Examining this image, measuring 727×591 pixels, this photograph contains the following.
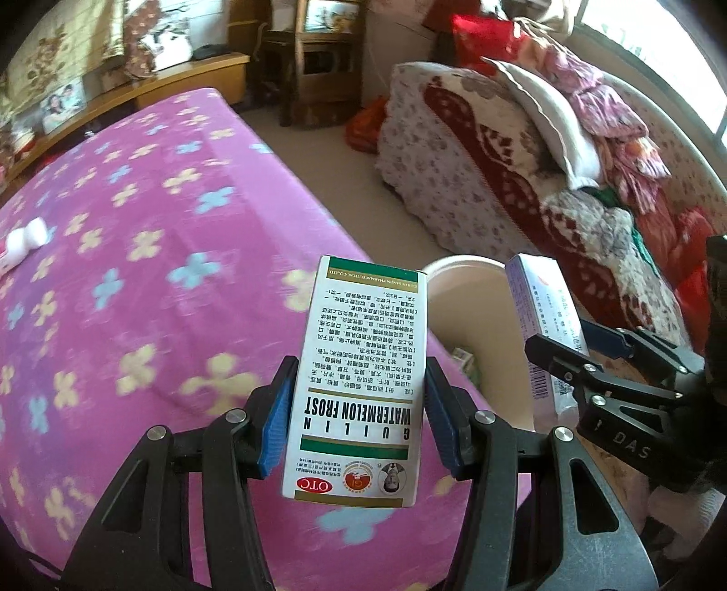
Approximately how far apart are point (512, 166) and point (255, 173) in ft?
1.763

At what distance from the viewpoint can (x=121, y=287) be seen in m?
0.177

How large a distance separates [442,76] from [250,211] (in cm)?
63.8

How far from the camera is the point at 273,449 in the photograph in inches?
2.87

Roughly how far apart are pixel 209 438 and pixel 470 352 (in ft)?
1.728

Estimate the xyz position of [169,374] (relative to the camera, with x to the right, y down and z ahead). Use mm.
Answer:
(-130, 53, 154)

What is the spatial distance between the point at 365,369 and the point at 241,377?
0.103 metres

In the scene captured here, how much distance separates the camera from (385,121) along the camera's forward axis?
80.9cm

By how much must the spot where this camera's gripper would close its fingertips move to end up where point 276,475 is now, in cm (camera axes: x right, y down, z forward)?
(-4.9, 7.0, 0.6)

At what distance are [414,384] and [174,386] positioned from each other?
15.5 centimetres

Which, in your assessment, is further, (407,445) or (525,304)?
(525,304)

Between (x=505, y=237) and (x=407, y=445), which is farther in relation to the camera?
(x=505, y=237)

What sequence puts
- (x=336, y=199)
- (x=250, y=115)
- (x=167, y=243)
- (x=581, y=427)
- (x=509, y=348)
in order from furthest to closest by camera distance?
(x=250, y=115), (x=336, y=199), (x=509, y=348), (x=167, y=243), (x=581, y=427)

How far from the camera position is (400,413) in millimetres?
97

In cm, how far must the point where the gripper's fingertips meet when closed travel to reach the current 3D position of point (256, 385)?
7.6

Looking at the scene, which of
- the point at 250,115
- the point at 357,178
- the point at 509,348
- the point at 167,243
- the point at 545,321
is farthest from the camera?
the point at 250,115

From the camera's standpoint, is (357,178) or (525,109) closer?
(525,109)

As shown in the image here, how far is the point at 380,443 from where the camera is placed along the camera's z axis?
0.297 feet

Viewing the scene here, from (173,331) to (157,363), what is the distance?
0.026 metres

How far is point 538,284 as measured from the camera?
155 millimetres

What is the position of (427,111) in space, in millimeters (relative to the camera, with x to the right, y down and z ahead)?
(184, -505, 623)

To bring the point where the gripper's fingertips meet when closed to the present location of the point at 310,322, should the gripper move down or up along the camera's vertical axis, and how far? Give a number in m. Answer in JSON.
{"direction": "up", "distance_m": 0.025}

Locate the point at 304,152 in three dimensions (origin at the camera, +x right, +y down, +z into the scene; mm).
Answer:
(-237, -622, 1074)

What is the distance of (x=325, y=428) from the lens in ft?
0.297

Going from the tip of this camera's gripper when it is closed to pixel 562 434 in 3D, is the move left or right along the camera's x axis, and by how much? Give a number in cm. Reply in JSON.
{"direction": "right", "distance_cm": 6.1}

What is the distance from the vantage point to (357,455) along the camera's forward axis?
0.088 m

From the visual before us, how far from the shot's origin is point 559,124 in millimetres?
420
